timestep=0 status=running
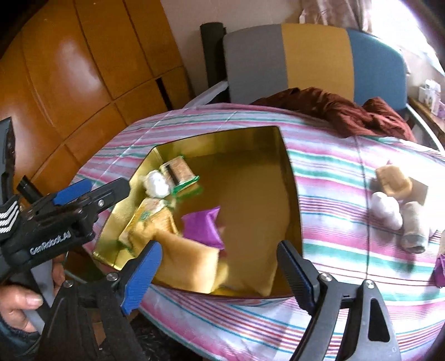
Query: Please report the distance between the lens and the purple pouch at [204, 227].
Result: 20cm.
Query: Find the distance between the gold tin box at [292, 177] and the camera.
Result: 20cm.
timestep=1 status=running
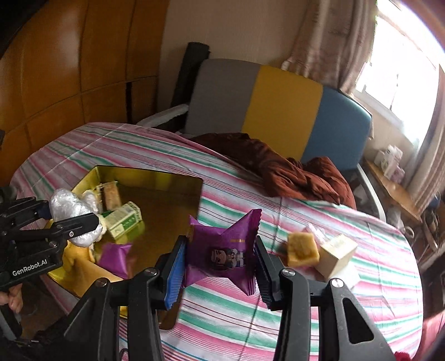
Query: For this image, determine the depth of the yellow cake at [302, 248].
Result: 27cm.
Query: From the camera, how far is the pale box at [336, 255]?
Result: 24cm.
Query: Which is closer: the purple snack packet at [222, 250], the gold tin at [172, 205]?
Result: The purple snack packet.
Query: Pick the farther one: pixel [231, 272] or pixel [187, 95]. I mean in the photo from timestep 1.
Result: Pixel [187, 95].
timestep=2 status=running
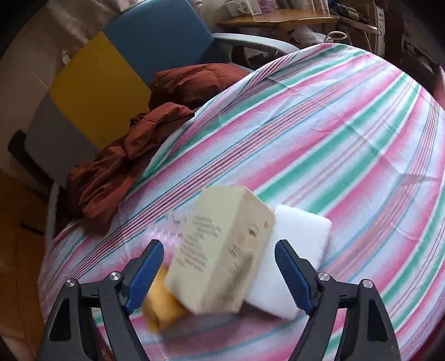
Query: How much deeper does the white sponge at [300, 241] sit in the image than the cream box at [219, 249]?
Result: 2cm.
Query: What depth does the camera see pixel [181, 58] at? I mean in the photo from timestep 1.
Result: 102cm.
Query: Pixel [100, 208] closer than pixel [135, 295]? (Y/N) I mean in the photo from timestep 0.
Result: N.
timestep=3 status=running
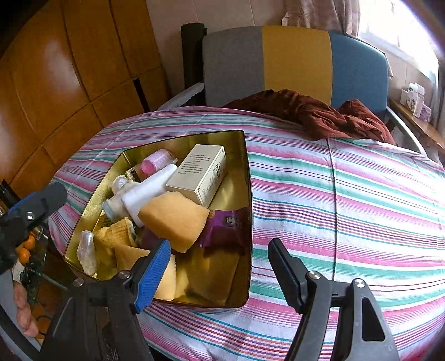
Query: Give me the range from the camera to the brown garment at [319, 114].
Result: 32cm.
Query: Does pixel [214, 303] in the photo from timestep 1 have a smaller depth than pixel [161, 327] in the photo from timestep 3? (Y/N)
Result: N.
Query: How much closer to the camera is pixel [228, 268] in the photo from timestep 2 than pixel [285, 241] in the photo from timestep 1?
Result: 21cm.
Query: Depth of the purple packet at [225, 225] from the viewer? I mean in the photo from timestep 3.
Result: 19cm.
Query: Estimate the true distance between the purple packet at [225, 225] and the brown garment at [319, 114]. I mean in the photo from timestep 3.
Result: 34cm.
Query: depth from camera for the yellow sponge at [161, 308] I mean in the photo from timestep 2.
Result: 12cm.
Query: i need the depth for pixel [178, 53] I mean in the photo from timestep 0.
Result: 104cm.
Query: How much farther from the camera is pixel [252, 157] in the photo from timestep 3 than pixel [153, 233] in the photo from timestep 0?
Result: 13cm.
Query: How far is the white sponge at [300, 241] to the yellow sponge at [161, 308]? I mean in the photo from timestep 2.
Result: 13cm.
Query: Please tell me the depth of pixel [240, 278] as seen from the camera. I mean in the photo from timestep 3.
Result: 18cm.
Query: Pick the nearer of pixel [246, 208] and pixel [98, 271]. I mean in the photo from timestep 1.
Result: Pixel [98, 271].
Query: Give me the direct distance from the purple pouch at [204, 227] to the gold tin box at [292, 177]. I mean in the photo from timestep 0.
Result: 12cm.
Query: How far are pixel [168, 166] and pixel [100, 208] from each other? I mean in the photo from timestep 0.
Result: 24cm.
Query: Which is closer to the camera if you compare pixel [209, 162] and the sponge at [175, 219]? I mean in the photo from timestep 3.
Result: The sponge at [175, 219].
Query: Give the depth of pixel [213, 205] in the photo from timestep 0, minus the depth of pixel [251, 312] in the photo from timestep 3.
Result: 12cm.
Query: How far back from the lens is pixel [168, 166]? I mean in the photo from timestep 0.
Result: 34cm.
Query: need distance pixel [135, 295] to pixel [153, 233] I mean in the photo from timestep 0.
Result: 12cm.
